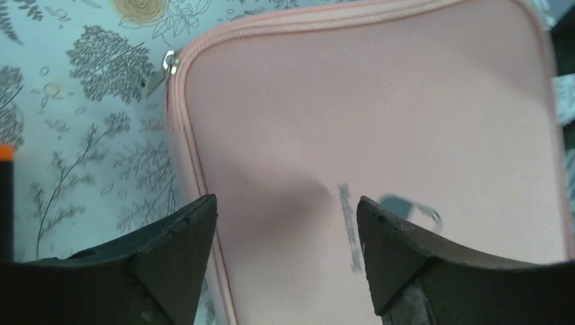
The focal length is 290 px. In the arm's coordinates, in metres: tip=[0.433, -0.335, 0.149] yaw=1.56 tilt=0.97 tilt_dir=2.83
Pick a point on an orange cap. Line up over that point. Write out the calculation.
Orange cap: at (7, 150)
Where the gripper would land: (269, 198)
Offset right in the image ≈ -0.151 m
Offset up in the image ≈ 0.028 m
Image right, in the arm's axes = (cos(yaw), sin(yaw)) = (cos(1.56), sin(1.56)) = (0.011, 1.000)
Image up, in the arm's axes = (-sin(yaw), cos(yaw)) = (-1.000, 0.011)
Move = offset right · image right + offset up · image up = -0.151 · (0.011, 1.000) + 0.028 · (-1.000, 0.011) = (-0.030, -0.151) m
New position = tip + move = (0.433, -0.335) + (-0.030, -0.151) = (0.403, -0.486) m
Distance to move = √((-0.030)² + (-0.151)²) = 0.154 m
Lined up already (within 0.02 m)? 0.154 ≥ 0.02, so no
